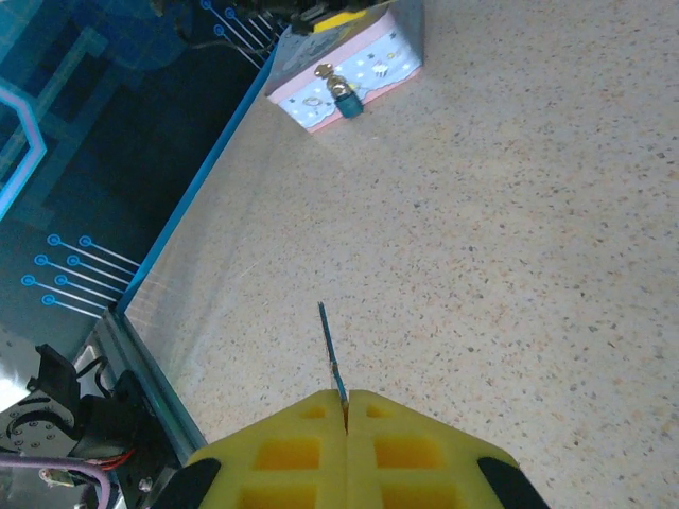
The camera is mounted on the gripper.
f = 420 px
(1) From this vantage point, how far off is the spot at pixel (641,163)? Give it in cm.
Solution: About 25.0 cm.
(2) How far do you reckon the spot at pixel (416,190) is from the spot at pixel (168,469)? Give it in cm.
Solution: About 35.6 cm.
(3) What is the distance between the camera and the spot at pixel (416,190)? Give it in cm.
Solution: About 36.3 cm.
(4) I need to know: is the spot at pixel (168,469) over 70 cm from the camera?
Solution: No.
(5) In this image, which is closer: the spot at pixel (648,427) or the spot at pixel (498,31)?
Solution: The spot at pixel (648,427).
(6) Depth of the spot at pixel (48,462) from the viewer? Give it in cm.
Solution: About 38.7 cm.
